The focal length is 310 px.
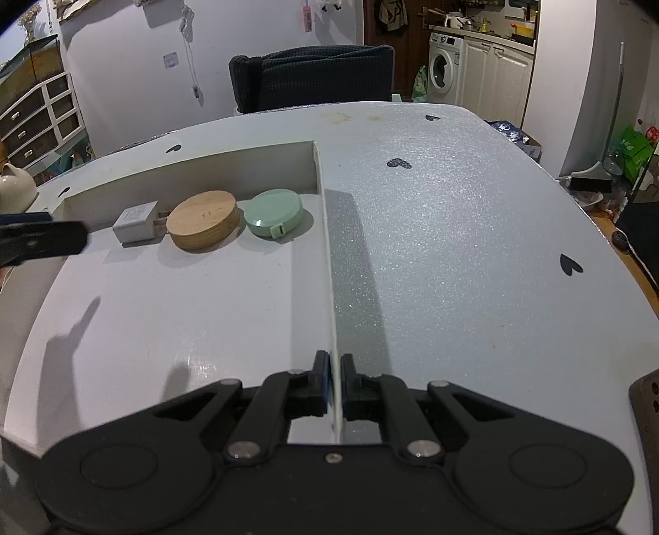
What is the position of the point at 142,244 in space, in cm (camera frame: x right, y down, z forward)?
(-18.2, -3.9, 24.7)

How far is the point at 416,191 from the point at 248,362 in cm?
21.7

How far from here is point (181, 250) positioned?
236 mm

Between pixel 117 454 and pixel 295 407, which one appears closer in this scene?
pixel 117 454

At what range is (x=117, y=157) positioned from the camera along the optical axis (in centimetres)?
43.0

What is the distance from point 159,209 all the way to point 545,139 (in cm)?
175.0

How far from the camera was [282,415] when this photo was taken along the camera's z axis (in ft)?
0.238

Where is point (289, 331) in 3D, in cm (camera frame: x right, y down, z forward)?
(-2.8, 2.7, 18.2)

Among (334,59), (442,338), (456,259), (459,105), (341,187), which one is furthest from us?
(459,105)

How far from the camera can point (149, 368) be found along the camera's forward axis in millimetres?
165

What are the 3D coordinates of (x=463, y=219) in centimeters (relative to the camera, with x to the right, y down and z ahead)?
(11.2, -5.9, 24.9)

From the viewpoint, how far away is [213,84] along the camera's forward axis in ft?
2.803

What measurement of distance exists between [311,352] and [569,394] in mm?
164

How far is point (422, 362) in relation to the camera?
16.6cm

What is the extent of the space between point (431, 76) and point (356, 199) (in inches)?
110.93

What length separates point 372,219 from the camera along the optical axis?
0.252 meters

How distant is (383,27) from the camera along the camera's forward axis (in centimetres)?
210.1

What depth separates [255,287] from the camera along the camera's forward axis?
206mm

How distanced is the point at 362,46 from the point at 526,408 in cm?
71.6

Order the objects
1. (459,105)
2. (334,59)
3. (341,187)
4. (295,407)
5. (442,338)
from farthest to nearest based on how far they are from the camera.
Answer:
(459,105)
(334,59)
(341,187)
(442,338)
(295,407)

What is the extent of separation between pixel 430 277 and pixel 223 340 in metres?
0.144

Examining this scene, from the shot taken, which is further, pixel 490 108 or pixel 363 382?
pixel 490 108

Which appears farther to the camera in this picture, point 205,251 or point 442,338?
point 205,251
